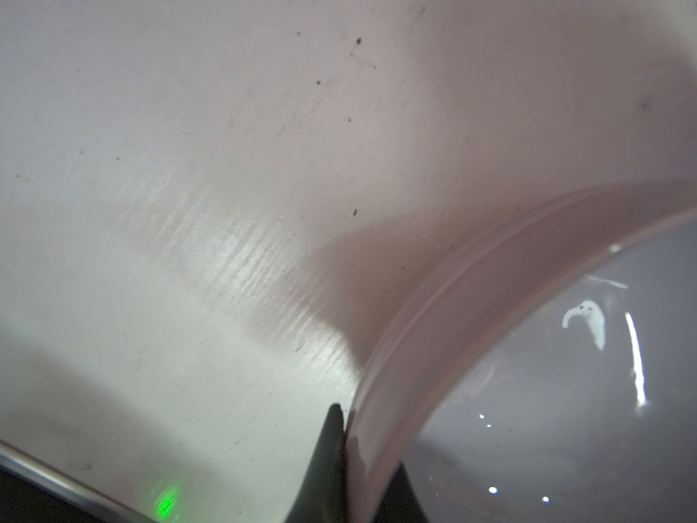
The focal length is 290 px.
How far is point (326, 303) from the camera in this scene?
12.1 cm

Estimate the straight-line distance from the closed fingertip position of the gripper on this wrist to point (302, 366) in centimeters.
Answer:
4.0

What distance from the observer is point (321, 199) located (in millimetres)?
109

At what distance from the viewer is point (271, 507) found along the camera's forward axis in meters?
0.150

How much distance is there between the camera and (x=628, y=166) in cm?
10.9

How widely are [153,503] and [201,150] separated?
6.28 inches

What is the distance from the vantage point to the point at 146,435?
0.445 feet

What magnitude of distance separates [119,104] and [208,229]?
46 mm

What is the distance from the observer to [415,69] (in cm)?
9.8

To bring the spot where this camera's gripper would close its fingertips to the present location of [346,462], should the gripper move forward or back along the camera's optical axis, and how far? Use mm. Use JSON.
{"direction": "back", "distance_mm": 22}

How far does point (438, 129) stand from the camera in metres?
0.103

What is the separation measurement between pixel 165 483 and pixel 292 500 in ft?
0.201

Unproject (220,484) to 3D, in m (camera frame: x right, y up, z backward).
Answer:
(-0.062, -0.101, -0.145)

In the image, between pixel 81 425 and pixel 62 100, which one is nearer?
pixel 62 100

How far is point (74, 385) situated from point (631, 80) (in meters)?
0.244

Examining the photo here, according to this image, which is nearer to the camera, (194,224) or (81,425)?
(194,224)

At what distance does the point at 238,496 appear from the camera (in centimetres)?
14.7

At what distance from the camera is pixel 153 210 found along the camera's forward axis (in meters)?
0.108

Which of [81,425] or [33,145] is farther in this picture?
[81,425]

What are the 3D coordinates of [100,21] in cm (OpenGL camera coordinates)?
(-7.7, 7.0, -9.2)

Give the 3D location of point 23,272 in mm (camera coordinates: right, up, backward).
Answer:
(-123, -4, -113)

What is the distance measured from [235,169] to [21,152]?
0.071 metres

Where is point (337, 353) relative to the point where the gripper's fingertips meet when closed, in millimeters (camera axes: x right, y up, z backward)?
(-6, 12, -33)

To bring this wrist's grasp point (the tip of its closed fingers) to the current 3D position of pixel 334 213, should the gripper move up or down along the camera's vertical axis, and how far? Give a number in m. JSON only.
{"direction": "up", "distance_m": 0.066}

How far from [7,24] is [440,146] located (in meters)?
0.143
